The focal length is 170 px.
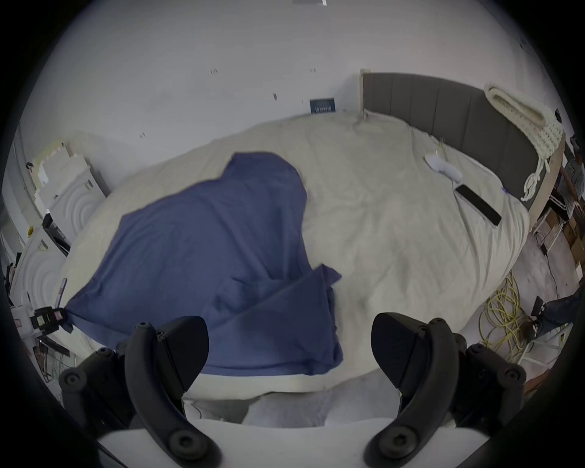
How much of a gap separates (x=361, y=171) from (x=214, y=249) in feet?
1.23

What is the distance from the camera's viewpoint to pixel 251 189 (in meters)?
0.39

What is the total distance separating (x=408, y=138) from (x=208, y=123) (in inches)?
44.42

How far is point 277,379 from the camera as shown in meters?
0.15

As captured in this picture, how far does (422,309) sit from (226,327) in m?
0.25

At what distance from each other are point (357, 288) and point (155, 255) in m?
0.39

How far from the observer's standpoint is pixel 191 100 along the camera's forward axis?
2.491 ft

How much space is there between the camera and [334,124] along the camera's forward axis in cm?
69.1

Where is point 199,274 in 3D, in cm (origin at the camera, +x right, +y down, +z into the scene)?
(-15.3, 6.6, 25.3)

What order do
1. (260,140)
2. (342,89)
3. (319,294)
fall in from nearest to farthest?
(319,294), (260,140), (342,89)

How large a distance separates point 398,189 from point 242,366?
420 mm

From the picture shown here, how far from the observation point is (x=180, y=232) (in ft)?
1.08

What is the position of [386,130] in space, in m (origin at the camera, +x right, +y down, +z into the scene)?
(0.391, -0.434, 0.570)

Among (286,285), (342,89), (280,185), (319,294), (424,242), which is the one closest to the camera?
(319,294)

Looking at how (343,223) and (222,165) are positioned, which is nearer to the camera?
(343,223)

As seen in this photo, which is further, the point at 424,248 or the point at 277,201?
the point at 277,201

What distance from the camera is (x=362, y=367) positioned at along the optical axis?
147mm

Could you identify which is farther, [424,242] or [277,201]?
[277,201]

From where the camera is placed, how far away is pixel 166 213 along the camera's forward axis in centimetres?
38.9

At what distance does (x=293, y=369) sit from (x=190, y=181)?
23.60 inches

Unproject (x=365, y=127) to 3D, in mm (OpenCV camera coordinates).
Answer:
(313, -460, 614)

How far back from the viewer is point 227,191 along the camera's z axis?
0.39 meters

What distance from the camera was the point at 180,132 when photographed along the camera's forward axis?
88.0cm
